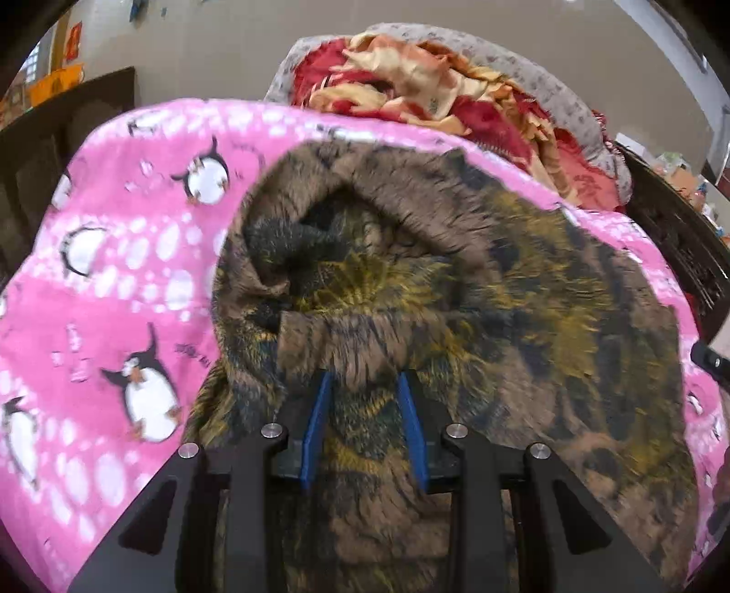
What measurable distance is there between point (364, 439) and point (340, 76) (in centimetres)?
53.8

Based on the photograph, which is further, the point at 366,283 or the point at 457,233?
the point at 457,233

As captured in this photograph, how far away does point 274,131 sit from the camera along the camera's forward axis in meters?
0.162

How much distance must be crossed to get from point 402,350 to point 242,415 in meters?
0.070

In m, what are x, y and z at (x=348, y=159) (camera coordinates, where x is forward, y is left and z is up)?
(0.148, 0.010, 0.085)

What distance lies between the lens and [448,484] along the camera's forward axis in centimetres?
6.3

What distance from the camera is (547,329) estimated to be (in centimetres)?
14.3

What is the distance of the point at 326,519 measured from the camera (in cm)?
8.2

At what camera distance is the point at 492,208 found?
17.7 centimetres

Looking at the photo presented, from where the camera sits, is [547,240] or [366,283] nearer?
[366,283]

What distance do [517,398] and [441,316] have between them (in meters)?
0.058

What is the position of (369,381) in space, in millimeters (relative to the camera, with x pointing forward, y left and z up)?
(112, -2, -31)

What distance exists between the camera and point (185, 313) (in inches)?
4.86

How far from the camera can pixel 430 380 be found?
0.116 m

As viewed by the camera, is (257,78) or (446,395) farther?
(257,78)

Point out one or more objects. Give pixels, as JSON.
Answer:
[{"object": "pink penguin blanket", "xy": [114, 255]}]

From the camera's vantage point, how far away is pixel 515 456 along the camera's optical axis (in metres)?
0.066

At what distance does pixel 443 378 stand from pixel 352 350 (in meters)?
0.042
